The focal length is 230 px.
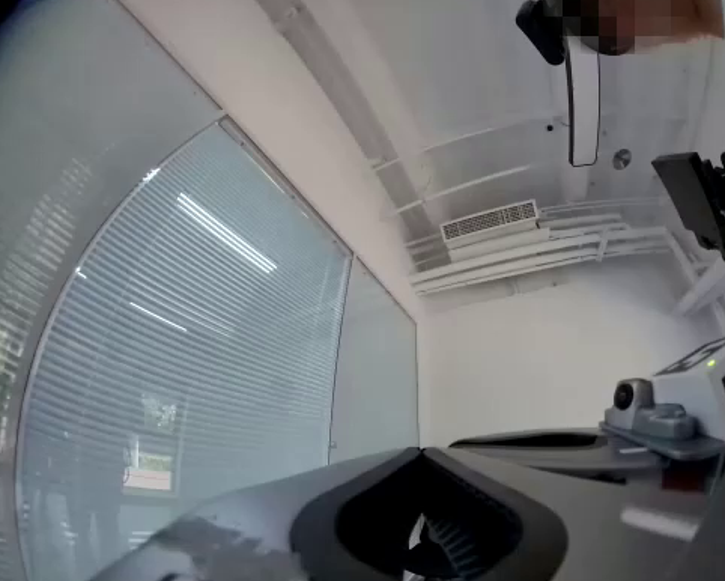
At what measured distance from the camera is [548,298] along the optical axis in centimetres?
205.9

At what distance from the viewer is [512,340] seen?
2.03 metres

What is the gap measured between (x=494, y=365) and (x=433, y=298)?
1.16m

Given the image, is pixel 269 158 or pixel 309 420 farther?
pixel 269 158

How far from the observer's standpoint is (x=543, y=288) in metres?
2.16

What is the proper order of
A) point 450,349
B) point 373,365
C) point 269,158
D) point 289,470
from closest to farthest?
point 289,470 → point 269,158 → point 373,365 → point 450,349

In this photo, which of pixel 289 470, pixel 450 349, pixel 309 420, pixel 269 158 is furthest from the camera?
pixel 450 349

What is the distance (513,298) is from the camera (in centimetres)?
228.9

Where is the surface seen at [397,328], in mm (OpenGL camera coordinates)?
(314, -345, -2013)

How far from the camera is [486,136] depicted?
1790mm

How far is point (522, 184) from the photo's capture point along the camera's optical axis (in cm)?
201.3

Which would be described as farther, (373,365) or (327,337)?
(373,365)

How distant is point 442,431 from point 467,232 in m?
2.03

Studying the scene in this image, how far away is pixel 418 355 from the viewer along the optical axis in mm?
2282

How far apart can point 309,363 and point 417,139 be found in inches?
85.08

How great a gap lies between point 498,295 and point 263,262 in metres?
2.48

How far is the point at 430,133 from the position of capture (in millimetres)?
1917

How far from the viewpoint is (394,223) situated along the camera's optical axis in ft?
8.58

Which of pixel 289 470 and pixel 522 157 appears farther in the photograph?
pixel 522 157

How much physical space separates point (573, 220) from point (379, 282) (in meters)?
2.19

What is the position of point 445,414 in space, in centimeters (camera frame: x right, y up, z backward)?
(81.3, -126.0, -196.5)

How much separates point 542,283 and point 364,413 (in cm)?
249.2

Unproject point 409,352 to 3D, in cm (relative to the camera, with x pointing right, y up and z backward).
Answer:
(44.7, -60.2, -209.5)
